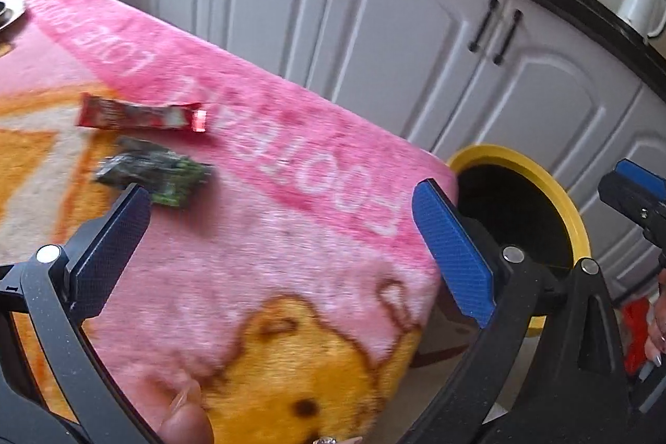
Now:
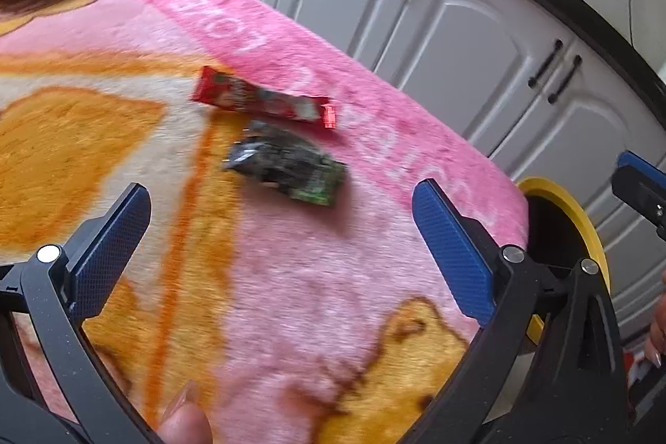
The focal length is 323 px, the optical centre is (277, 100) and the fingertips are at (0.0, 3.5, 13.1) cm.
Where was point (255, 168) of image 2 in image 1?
[115, 178]
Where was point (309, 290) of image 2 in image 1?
[165, 287]
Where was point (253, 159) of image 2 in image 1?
[113, 170]
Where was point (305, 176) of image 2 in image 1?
[157, 180]
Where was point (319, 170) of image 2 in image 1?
[169, 174]
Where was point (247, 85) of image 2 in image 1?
[115, 104]
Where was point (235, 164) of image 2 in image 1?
[99, 176]
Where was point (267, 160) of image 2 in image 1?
[124, 170]
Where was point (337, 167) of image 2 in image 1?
[198, 169]
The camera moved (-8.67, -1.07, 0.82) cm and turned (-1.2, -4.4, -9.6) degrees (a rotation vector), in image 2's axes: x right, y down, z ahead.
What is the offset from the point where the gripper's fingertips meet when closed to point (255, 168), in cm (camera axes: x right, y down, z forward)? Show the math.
Same point in image 1: (115, 178)
Lens distortion: too large to triangulate
Estimated depth ≈ 19.3 cm
Right of the camera = (x − centre x) × depth / focal length = (255 − 277) × 19.3 / 323 = -1.3 cm
Down from the camera = (y − centre y) × depth / focal length = (168 − 100) × 19.3 / 323 = 4.1 cm
From the fingertips = (right, down, depth) − fingertips = (-1.3, 4.1, 19.3) − (0.0, 3.5, 13.1) = (-1.3, 0.6, 6.2) cm
Between the fingers? no
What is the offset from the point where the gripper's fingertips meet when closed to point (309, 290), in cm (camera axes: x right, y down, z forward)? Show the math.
Same point in image 1: (165, 287)
Lens distortion: too large to triangulate
Estimated depth ≈ 15.3 cm
Right of the camera ≈ 1.7 cm
Down from the camera ≈ 10.4 cm
From the fingertips = (right, down, depth) − fingertips = (1.7, 10.4, 15.3) − (0.0, 3.5, 13.1) = (1.7, 6.9, 2.2) cm
Between the fingers? no
